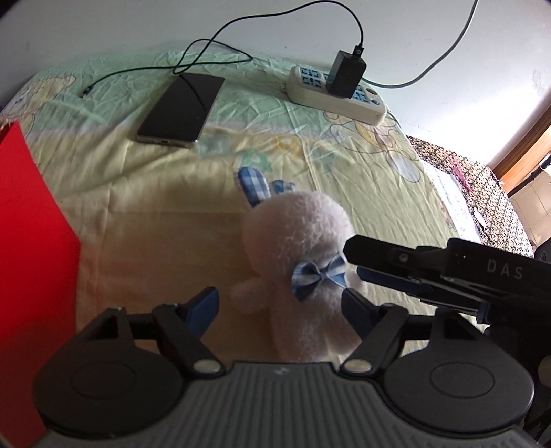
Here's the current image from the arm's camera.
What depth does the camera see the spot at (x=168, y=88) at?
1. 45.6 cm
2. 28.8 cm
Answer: 2.
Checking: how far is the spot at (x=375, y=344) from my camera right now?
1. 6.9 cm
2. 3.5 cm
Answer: 1.
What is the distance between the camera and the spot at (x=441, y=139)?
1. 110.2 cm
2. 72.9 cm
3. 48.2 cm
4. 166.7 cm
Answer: 2.
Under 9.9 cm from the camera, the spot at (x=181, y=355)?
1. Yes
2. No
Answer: 1.
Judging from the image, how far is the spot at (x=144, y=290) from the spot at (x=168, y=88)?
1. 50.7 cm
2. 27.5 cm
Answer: 2.
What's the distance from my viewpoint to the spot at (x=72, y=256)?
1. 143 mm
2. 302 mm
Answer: 1.
